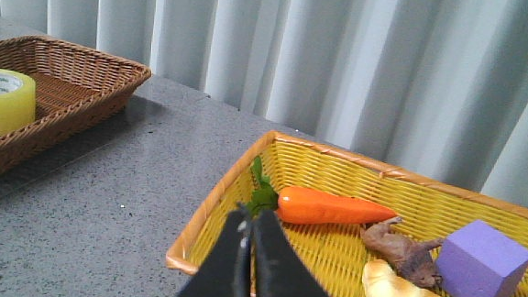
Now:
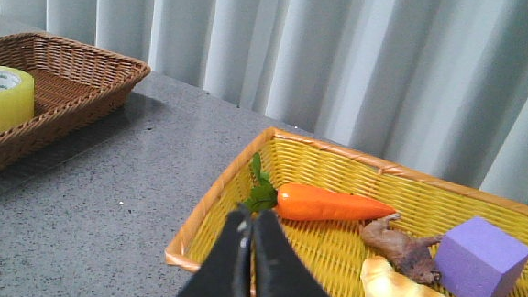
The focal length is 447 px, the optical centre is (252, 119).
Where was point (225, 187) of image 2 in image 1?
[226, 190]
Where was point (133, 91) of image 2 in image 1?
[134, 94]
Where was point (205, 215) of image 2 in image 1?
[206, 219]
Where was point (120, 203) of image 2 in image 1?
[121, 206]
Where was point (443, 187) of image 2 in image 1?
[444, 190]
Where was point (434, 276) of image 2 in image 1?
[435, 280]
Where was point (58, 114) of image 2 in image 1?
[59, 117]
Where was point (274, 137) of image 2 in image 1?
[275, 141]
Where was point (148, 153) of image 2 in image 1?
[149, 156]
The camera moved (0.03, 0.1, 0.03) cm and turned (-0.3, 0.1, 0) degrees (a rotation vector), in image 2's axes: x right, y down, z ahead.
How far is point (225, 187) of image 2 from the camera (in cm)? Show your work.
In image 1: (226, 190)
Lens distortion: small
Without the rotation = (226, 190) rotated by (0.3, -0.1, 0) degrees = (225, 188)
Disparity in y = 188 - 187 = 1 px, too small to triangulate
Depth: about 45.3 cm
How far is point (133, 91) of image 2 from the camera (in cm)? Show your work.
In image 1: (134, 94)
Lens distortion: small
Without the rotation = (134, 94) rotated by (0.3, -0.1, 0) degrees = (133, 92)
Disparity in y = 92 - 91 = 1 px, too small to triangulate
Depth: about 77.3 cm
